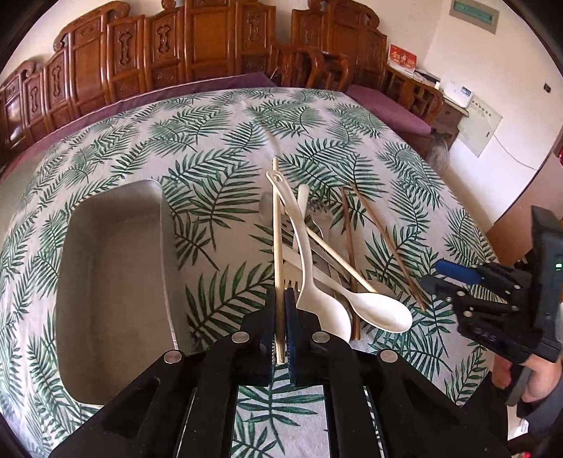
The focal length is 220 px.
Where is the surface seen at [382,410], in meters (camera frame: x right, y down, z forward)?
(0.033, 0.057, 0.045)

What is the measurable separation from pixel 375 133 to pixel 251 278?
0.442 meters

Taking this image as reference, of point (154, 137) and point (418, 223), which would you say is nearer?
point (418, 223)

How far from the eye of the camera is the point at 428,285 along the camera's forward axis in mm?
178

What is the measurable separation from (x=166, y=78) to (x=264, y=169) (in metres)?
1.059

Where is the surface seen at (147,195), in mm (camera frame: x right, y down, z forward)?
(-147, -39, 206)

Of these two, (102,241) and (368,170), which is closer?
(102,241)

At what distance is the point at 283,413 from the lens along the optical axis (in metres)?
0.133

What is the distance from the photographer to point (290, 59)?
74.3cm

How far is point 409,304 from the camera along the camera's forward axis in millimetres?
206

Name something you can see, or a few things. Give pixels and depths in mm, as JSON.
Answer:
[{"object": "tray", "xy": [113, 283], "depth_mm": 176}]

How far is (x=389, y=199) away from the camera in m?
0.307

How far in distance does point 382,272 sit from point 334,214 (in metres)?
0.093

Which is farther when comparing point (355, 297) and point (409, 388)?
point (355, 297)

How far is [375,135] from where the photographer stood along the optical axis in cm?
44.3

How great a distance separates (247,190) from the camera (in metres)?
0.276

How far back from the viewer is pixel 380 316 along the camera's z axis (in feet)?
0.574

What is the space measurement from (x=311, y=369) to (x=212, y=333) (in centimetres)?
13.2
